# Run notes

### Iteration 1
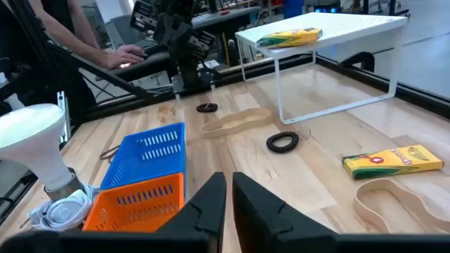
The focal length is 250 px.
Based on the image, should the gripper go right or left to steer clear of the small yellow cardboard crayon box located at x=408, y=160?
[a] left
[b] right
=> a

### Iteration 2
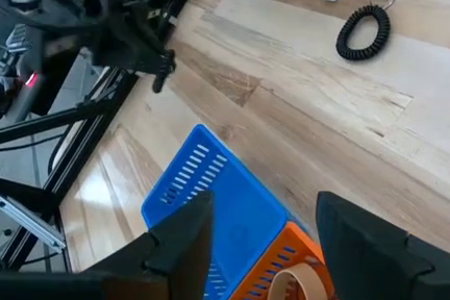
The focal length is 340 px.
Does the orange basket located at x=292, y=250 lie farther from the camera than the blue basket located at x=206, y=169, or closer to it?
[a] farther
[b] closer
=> b
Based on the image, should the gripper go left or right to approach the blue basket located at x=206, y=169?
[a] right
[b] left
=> b
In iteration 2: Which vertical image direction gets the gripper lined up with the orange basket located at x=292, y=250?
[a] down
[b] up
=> a
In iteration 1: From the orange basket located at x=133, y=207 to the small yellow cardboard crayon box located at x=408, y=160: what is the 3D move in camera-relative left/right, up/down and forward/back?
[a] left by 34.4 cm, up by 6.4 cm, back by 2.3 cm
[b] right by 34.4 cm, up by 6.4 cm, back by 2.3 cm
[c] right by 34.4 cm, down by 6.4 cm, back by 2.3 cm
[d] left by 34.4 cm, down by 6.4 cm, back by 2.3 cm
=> b
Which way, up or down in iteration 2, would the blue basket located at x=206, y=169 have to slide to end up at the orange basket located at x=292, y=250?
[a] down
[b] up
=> a
